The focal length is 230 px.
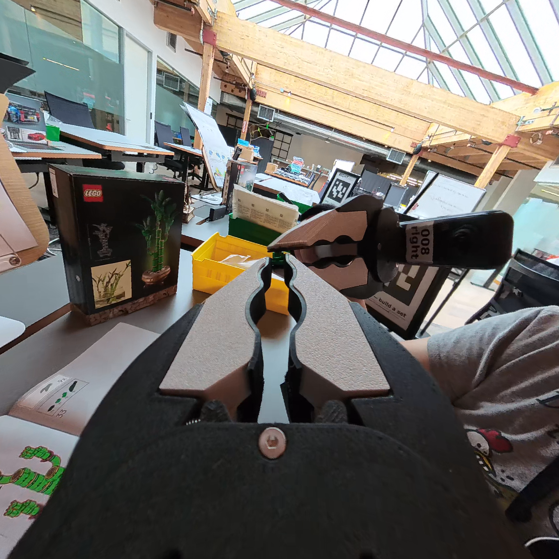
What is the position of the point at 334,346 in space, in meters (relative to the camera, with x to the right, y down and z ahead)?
(0.018, 0.022, 0.077)

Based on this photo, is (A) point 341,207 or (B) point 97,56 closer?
(A) point 341,207

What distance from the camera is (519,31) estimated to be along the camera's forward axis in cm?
412.6

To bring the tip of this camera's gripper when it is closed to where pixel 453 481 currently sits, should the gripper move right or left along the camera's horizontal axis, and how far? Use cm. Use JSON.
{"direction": "right", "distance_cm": 3.6}

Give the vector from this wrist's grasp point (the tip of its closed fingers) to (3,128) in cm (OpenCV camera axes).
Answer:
(-165.1, -89.1, 125.1)

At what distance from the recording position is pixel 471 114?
487.4 centimetres

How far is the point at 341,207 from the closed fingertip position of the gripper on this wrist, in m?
0.07

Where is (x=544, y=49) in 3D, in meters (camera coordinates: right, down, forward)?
(4.665, -4.040, 4.122)

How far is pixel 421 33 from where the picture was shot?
4.97 m

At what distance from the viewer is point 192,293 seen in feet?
1.98

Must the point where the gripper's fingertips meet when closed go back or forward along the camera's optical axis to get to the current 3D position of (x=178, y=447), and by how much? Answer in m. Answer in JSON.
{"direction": "back", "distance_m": 0.103}

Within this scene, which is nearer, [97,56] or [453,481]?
[453,481]

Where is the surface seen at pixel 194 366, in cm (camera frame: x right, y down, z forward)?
(-2.6, 2.6, 7.1)

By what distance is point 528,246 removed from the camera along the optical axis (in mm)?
4607

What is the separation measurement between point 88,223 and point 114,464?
0.41 metres

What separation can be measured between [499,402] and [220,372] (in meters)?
0.42

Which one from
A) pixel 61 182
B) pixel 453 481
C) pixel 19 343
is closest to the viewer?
pixel 453 481

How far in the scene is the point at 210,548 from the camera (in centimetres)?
3.8

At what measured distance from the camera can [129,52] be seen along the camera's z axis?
15.722ft

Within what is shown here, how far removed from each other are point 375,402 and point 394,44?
22.486ft

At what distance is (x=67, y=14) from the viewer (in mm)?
3594

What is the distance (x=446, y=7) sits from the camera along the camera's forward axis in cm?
451.1

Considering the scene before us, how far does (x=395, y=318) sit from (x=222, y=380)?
70.2 cm

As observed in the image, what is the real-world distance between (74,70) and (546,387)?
20.820 ft

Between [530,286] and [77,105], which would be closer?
[530,286]

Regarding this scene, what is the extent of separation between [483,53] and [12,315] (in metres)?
7.78

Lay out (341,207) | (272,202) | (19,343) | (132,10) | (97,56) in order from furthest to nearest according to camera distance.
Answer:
(132,10), (97,56), (272,202), (19,343), (341,207)
